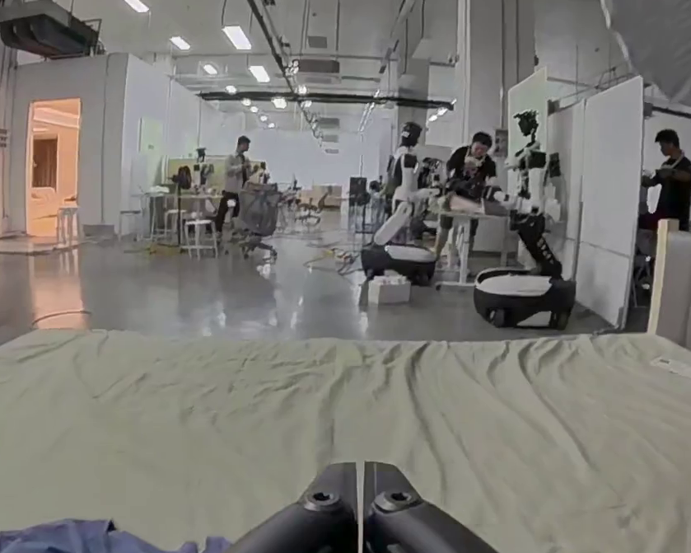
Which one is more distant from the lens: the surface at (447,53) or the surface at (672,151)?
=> the surface at (447,53)
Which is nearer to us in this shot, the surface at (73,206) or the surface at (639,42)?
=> the surface at (639,42)
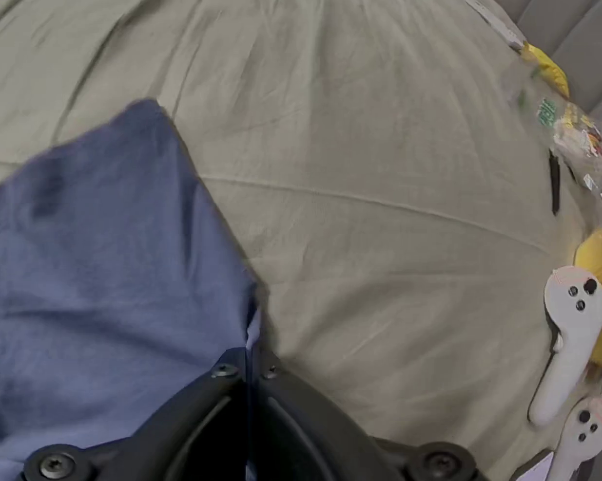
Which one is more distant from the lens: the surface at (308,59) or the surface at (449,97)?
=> the surface at (449,97)
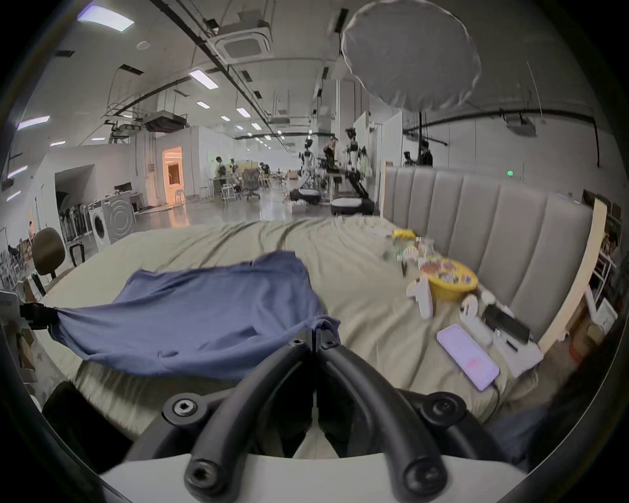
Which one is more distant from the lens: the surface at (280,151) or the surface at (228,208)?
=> the surface at (280,151)
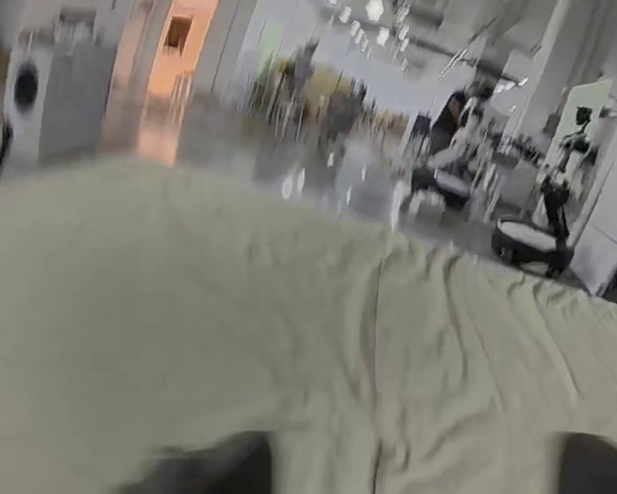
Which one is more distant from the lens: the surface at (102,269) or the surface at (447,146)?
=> the surface at (447,146)
